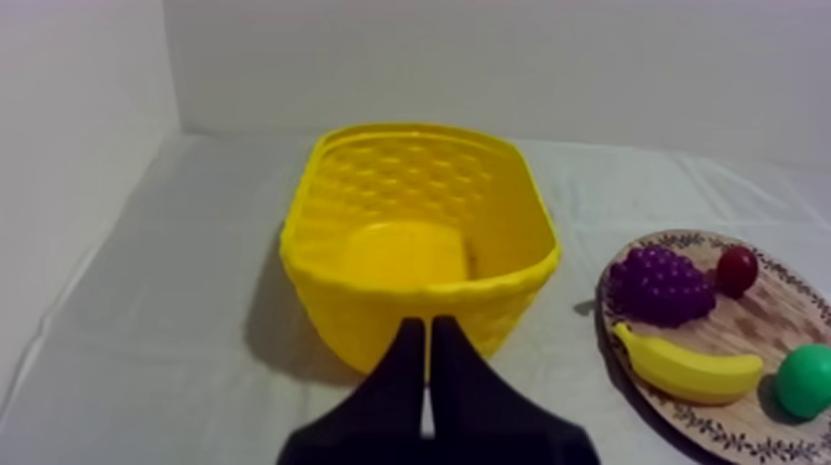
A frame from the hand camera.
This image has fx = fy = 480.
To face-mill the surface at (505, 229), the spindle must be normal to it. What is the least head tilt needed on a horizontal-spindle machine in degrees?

About 13 degrees.

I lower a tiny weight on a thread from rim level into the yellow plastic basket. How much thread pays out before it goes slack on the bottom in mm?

About 113 mm.

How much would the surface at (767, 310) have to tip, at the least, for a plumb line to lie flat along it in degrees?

About 88 degrees.

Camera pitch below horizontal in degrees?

About 37 degrees.

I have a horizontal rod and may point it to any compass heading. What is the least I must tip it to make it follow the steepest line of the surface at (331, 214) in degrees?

About 78 degrees.

